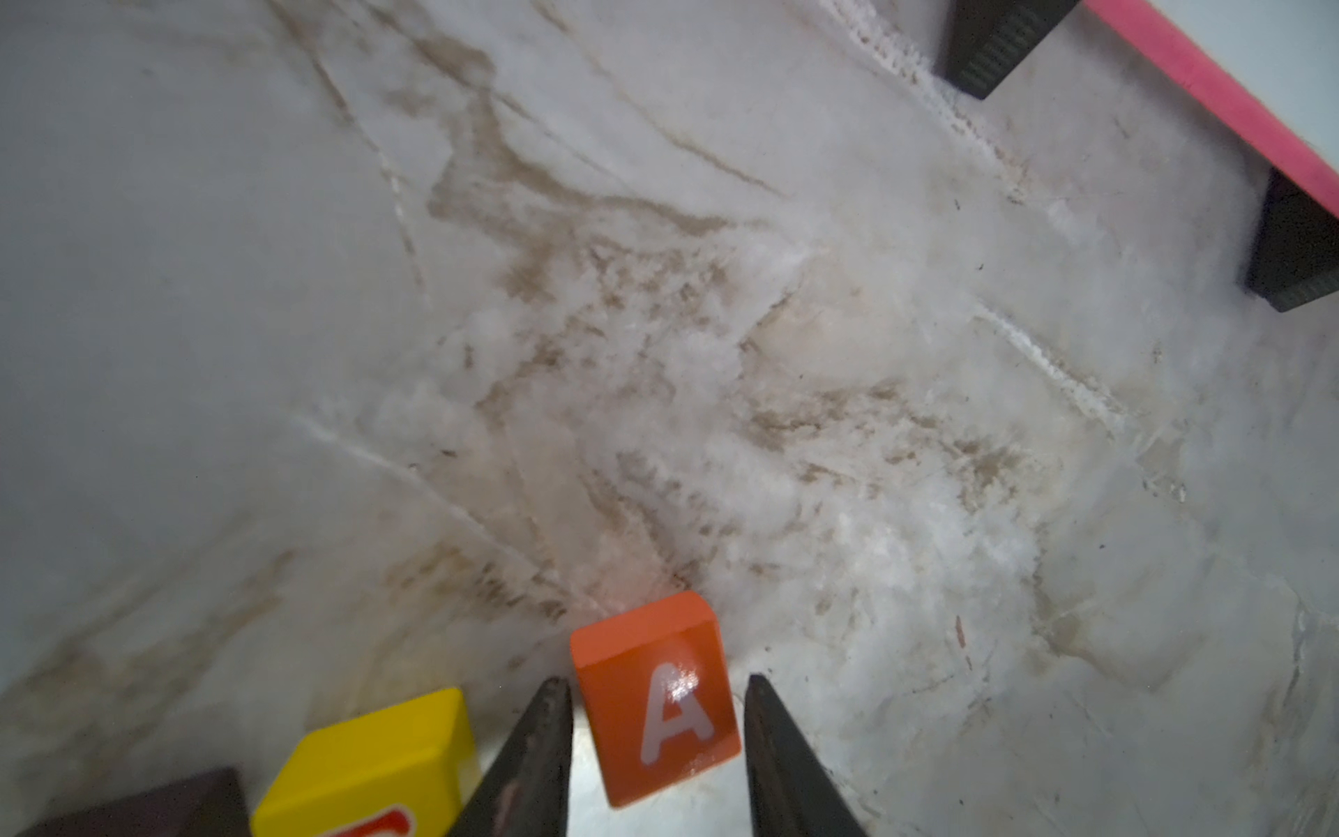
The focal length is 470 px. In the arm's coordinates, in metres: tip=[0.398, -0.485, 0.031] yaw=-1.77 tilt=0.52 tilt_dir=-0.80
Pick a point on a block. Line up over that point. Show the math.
Block: pixel (653, 709)
Where the gripper would land: (662, 700)
Offset right in the image ≈ -0.004 m
Offset up in the image ≈ 0.002 m
Image right, in the arm's axes = (cos(yaw), sin(yaw)) = (cos(-1.77), sin(-1.77)) = (-0.198, -0.980)
Image up, in the arm's axes = (-sin(yaw), cos(yaw)) = (0.980, -0.198)
Move = offset right * image right + offset up * image up = -0.004 * (-0.198, -0.980) + 0.002 * (0.980, -0.198) = (0.003, 0.004) m
Goal = tip + move = (0.398, -0.485) + (0.003, 0.004) = (0.401, -0.481) m
Length of the move = sqrt(0.003^2 + 0.004^2) = 0.005 m
Already lined up (within 0.02 m)? 0.005 < 0.02, so yes
